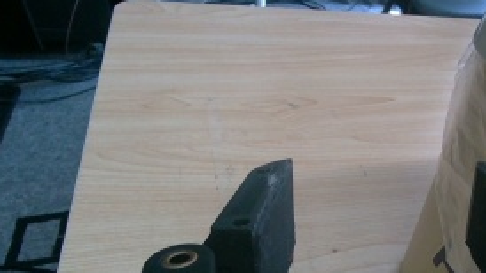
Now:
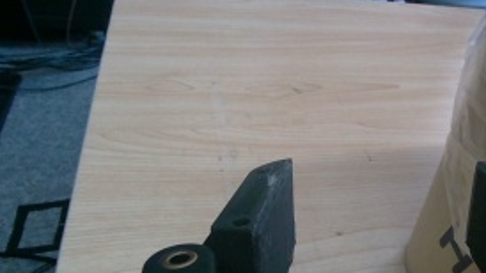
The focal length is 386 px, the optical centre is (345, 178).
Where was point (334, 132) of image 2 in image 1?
[329, 147]
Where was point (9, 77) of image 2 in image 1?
[8, 89]
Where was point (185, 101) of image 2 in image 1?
[181, 119]
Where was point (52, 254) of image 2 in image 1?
[51, 266]
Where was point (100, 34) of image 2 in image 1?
[98, 46]
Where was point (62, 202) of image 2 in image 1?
[61, 214]
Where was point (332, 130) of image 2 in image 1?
[328, 145]
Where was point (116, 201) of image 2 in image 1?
[112, 221]
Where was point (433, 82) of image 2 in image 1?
[428, 94]
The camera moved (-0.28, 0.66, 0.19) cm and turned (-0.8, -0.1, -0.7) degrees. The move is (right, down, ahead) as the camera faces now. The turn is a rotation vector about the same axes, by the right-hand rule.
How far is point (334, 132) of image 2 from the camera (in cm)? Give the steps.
Same point in image 1: (329, 147)
Lens distortion: small
With the camera's turn undone = (329, 147) rotated by (0.8, 0.1, 0.7) degrees = (330, 141)
Disparity in y = 141 - 132 = 9 px, too small to triangulate
Depth ≈ 27.8 cm
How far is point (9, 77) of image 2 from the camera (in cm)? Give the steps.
Same point in image 1: (8, 89)
Lens distortion: small
With the camera's turn undone = (8, 89) rotated by (0.8, 0.1, 0.7) degrees = (9, 79)
Disparity in y = 79 - 77 = 2 px, too small to triangulate
Depth ≈ 110.5 cm
